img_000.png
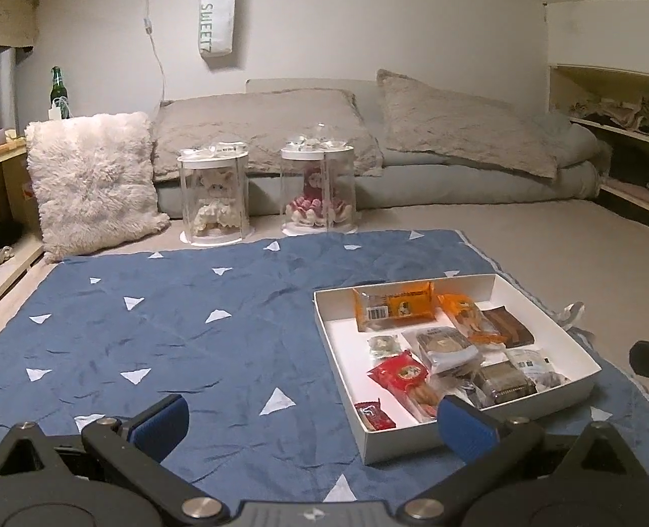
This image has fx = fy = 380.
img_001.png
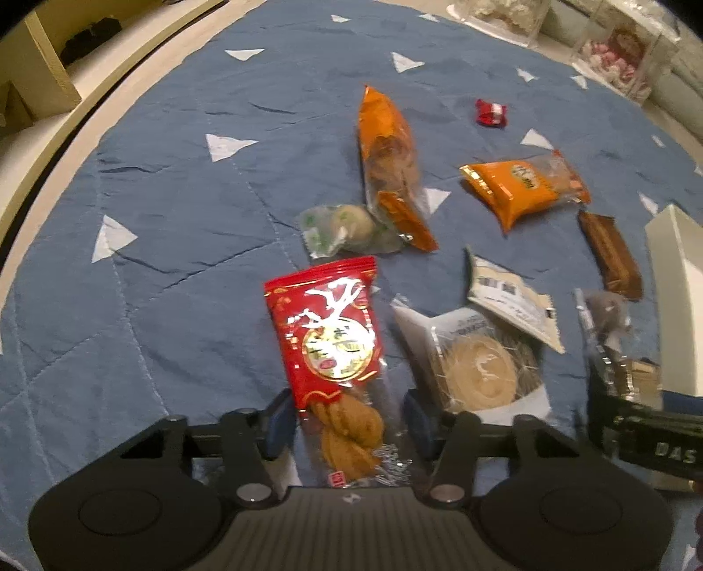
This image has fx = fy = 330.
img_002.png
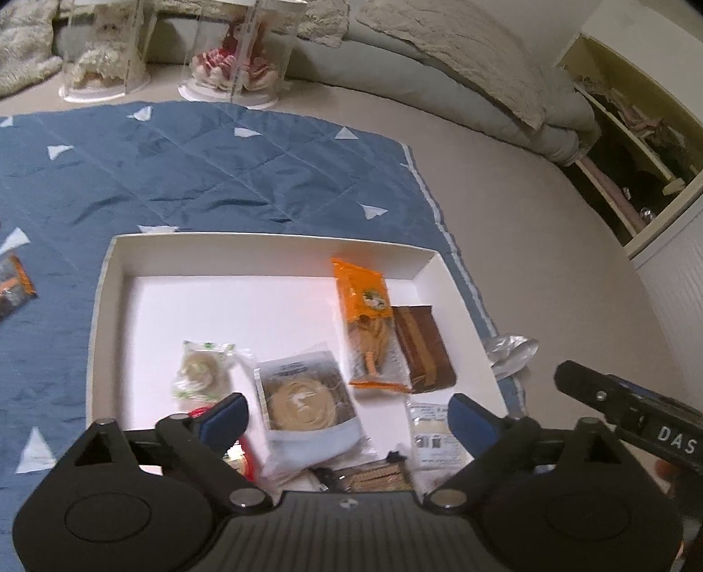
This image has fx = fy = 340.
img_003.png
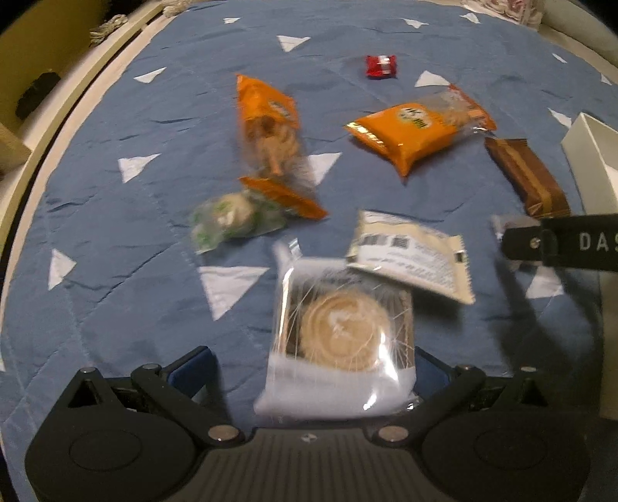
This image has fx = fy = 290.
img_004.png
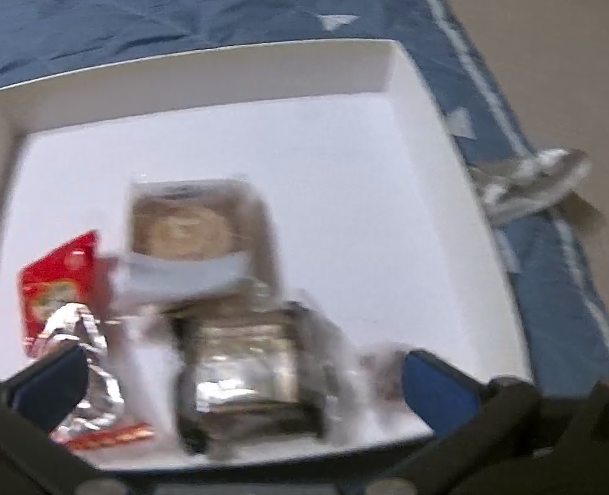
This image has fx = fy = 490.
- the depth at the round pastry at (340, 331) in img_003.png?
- 5.1 inches or so.
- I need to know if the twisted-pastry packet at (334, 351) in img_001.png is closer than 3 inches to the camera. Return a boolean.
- False
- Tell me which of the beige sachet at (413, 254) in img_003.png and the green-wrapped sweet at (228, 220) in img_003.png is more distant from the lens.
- That's the green-wrapped sweet.
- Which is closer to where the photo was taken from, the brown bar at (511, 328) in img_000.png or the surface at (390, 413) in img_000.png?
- The surface at (390, 413) in img_000.png is closest.
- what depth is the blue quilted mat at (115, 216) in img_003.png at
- Maybe 7.3 inches.
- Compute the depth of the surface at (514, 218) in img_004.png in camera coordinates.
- The depth is 12.2 inches.
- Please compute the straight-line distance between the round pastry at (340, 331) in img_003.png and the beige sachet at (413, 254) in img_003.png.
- Best guess: 2.2 inches.
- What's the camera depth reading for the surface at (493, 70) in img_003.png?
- I'd say 8.7 inches.
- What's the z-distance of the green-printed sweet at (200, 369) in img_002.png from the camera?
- I'd estimate 8.8 inches.
